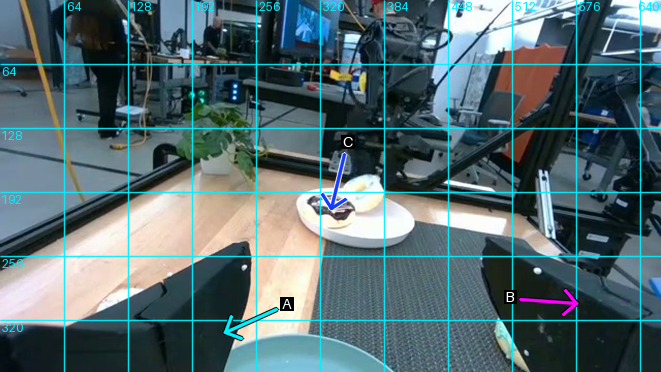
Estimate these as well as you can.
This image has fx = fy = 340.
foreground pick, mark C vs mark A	Mark A.
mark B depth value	6.8 centimeters.
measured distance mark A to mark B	8.1 centimeters.
